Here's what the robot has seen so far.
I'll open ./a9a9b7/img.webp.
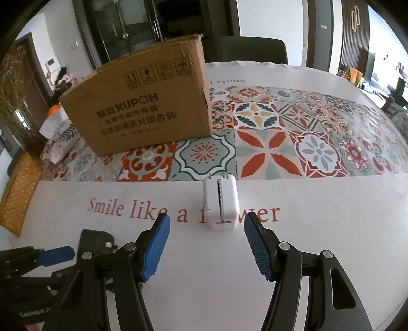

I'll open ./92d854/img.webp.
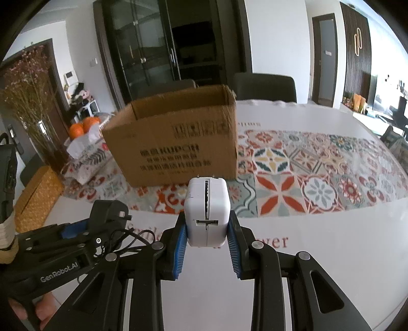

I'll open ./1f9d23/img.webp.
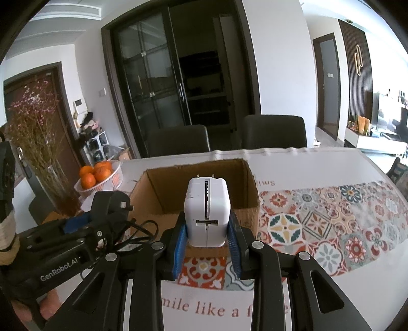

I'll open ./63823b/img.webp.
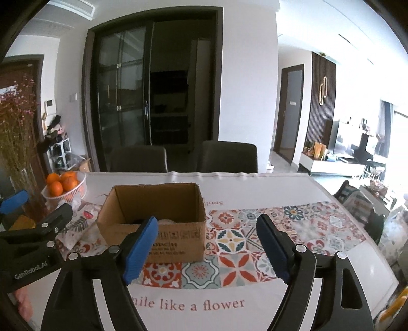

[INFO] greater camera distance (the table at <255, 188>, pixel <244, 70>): pixel <244, 70>
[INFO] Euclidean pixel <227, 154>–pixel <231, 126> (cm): 66.6
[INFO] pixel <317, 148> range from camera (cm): 213.4
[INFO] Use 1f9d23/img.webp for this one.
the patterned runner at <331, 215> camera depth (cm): 30.9
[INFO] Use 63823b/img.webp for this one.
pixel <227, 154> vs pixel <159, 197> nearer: pixel <159, 197>
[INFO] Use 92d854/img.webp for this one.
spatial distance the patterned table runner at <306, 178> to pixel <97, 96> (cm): 220.6
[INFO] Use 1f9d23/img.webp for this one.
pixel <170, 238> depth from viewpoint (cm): 8.6
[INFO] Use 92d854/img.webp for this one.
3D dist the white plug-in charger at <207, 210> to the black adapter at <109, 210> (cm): 11.0
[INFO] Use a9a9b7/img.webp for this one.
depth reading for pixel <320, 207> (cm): 15.1
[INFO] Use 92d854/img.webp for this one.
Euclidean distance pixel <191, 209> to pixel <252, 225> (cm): 16.7
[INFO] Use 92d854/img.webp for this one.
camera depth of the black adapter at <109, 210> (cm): 13.8
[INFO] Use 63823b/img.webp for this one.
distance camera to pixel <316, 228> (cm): 43.9
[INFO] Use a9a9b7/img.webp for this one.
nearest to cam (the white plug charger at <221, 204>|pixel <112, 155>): white plug charger at <221, 204>
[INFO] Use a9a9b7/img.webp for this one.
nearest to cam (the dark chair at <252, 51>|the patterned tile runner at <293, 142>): patterned tile runner
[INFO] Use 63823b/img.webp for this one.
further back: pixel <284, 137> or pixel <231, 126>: pixel <284, 137>
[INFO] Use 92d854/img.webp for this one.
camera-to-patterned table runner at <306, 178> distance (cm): 27.9
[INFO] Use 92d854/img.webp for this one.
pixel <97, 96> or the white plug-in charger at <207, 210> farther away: pixel <97, 96>
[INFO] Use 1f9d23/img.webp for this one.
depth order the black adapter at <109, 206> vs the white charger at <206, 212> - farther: black adapter
